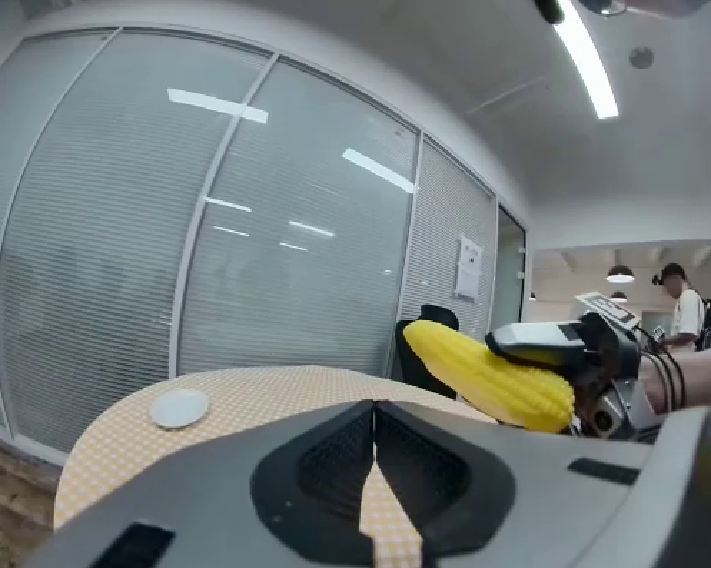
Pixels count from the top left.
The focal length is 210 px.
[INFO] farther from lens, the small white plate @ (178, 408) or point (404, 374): Point (404, 374)
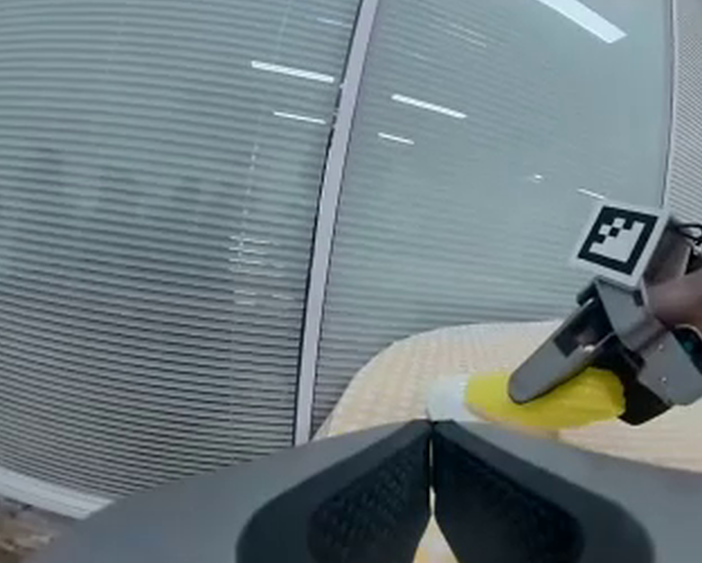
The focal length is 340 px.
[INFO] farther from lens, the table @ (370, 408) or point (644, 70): Point (644, 70)
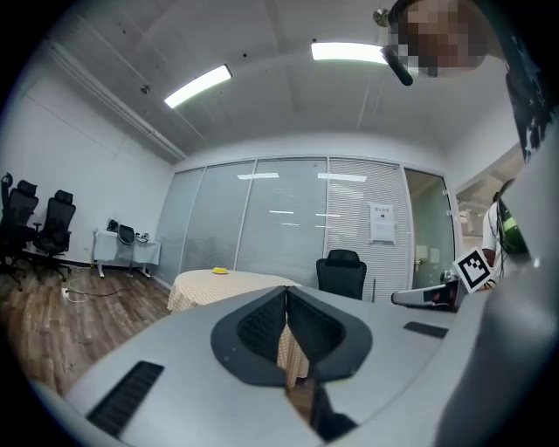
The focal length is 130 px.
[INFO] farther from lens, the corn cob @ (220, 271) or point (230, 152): Point (230, 152)
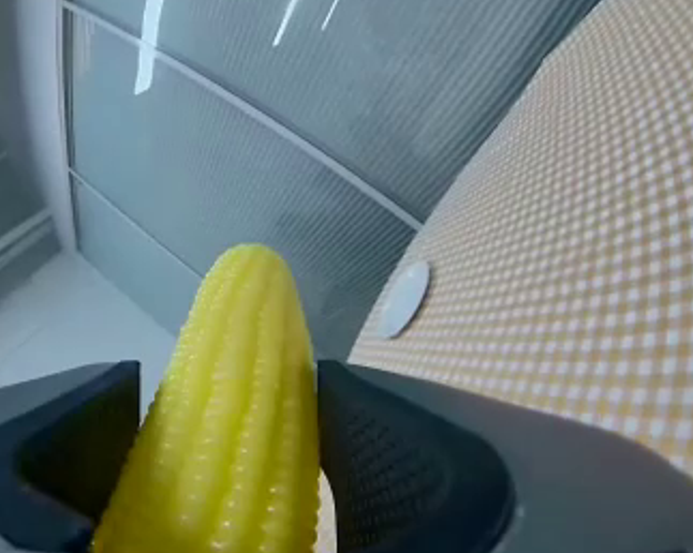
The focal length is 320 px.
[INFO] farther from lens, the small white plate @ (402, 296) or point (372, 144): Point (372, 144)
